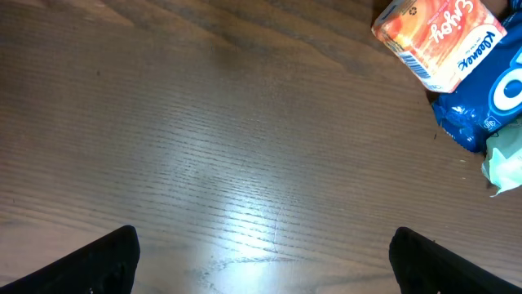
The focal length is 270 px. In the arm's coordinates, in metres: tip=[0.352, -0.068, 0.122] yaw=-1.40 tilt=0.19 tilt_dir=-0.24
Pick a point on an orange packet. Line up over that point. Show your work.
Orange packet: at (437, 37)
Going straight down, the gripper lands at: (250, 142)
Error right in the image ≈ 0.127 m
Error up in the image ≈ 0.082 m
Image right, in the arm's axes = (cos(yaw), sin(yaw)) = (cos(-1.40), sin(-1.40)) = (0.170, -0.985)
Image up, in the arm's axes = (-sin(yaw), cos(yaw)) = (0.985, 0.170)
Move = error right × image right + error up × image up = 0.127 × (0.170, -0.985) + 0.082 × (0.985, 0.170) = (0.102, -0.111) m
Target = tip + move = (0.352, -0.068) + (0.102, -0.111) = (0.454, -0.179) m
Distance to move = √(0.102² + (-0.111)²) = 0.151 m
Lined up before the move (within 0.02 m)? 0.151 ≥ 0.02, so no
